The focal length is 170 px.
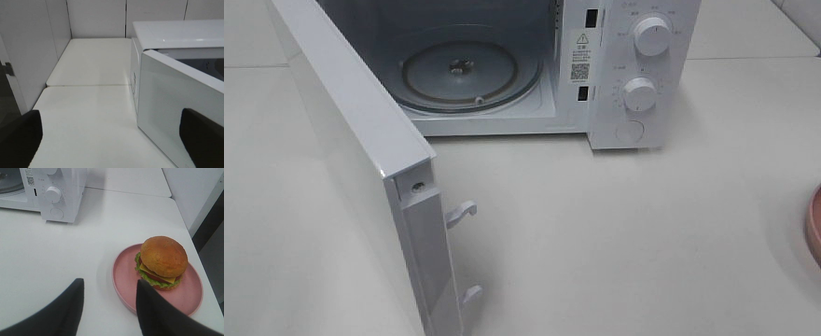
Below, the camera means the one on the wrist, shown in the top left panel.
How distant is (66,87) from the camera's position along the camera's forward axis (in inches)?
28.48

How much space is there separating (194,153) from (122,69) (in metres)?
0.742

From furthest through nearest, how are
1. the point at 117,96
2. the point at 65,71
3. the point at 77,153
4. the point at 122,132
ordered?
the point at 65,71 > the point at 117,96 > the point at 122,132 > the point at 77,153

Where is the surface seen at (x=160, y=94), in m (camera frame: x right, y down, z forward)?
(0.112, 0.042, 0.398)

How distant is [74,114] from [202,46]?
431mm

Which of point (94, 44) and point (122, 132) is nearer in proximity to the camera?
point (122, 132)

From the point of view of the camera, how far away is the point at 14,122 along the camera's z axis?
0.098 meters

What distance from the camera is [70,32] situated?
1115 mm

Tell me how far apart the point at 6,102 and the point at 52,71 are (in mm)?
1241

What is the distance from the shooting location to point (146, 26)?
530 mm

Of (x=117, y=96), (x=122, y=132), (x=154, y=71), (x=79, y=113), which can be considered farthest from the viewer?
(x=117, y=96)

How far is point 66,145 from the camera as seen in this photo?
19.10 inches

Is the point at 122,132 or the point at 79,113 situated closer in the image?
the point at 122,132

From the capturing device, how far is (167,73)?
1.167ft

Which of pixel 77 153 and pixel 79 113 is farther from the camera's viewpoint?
pixel 79 113

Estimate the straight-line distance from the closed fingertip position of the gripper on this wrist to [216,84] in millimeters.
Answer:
239

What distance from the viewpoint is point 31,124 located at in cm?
10.4

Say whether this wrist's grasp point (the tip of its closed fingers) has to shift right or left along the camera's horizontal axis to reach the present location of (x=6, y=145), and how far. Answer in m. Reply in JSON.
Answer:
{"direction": "left", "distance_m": 0.049}

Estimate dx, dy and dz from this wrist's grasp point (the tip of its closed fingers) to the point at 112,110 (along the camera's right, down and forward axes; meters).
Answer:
(0.004, 0.088, 0.480)

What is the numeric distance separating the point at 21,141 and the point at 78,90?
618 millimetres

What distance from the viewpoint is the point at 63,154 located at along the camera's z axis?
0.462 meters

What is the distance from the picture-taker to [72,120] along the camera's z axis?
56.6 centimetres

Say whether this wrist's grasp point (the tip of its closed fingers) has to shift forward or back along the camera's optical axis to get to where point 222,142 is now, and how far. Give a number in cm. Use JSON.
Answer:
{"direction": "back", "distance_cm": 4.0}

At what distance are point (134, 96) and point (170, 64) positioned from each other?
280 millimetres

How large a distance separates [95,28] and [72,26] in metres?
0.145

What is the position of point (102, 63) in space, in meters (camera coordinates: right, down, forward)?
(-0.048, -0.065, 0.895)

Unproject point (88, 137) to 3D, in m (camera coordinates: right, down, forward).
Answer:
(-0.068, 0.179, 0.507)
